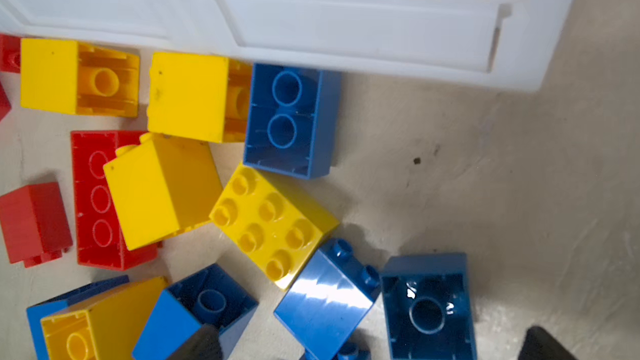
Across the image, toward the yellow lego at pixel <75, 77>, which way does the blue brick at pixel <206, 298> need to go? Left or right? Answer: left
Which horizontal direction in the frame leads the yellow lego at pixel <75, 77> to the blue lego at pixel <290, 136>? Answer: right
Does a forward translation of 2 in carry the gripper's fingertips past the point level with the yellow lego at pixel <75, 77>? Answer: no
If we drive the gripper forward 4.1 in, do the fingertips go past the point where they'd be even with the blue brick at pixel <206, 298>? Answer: yes
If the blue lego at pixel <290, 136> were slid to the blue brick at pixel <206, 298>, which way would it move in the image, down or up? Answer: down
